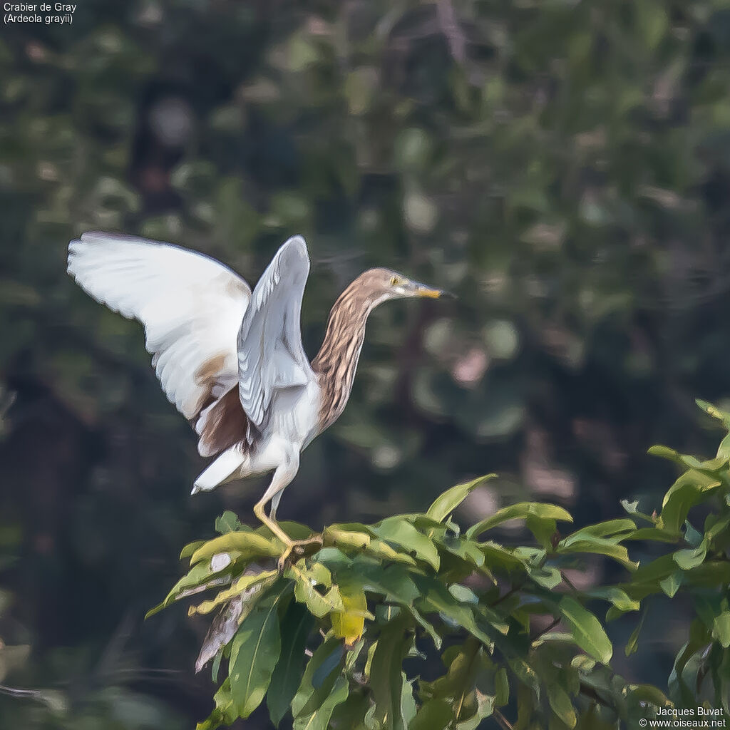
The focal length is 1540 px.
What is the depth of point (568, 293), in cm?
219.1
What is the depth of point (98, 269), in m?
1.682
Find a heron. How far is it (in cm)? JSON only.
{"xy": [237, 348], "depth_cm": 155.8}
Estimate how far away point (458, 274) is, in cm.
216.3
